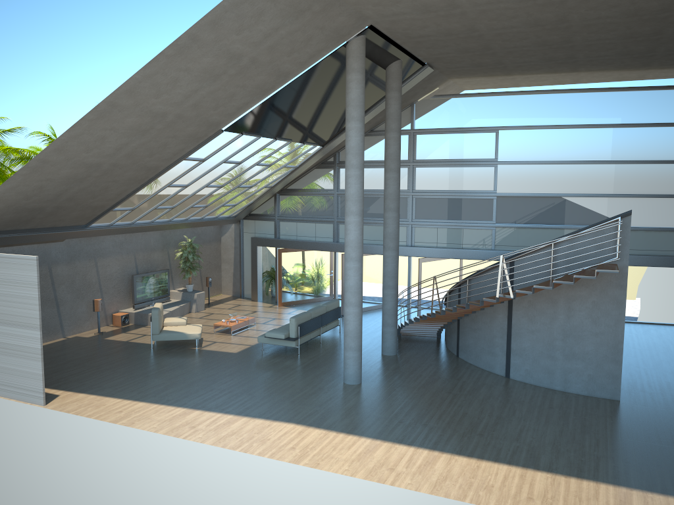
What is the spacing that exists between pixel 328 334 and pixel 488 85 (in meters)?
8.83

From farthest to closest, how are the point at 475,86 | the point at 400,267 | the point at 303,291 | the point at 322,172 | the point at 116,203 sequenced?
the point at 400,267, the point at 303,291, the point at 322,172, the point at 475,86, the point at 116,203

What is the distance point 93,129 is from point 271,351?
22.2 ft

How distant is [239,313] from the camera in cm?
1707

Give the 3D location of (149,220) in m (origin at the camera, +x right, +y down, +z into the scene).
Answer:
(-5.27, -0.90, 16.42)

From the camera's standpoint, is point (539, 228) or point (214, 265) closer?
point (539, 228)

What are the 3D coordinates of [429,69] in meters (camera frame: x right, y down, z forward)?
(2.33, -4.62, 14.71)

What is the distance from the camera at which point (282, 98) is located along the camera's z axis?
40.7 feet

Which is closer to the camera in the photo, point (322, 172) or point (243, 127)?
point (243, 127)

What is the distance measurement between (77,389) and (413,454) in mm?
6871

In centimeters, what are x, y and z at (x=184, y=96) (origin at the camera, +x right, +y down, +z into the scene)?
(-273, -280, 1044)

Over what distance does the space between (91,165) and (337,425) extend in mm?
6854

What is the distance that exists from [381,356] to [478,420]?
4097 millimetres

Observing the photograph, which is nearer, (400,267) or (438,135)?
(438,135)

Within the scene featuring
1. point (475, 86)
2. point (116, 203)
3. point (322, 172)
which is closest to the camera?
point (116, 203)

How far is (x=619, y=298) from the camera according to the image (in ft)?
36.0

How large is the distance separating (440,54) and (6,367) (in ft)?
37.1

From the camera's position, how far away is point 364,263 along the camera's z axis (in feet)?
62.1

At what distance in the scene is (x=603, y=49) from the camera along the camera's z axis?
1302 cm

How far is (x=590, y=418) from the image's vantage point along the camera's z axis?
33.7ft

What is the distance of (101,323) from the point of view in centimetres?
1668

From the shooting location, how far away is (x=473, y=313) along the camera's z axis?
13.0 meters

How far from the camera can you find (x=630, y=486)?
7.91m
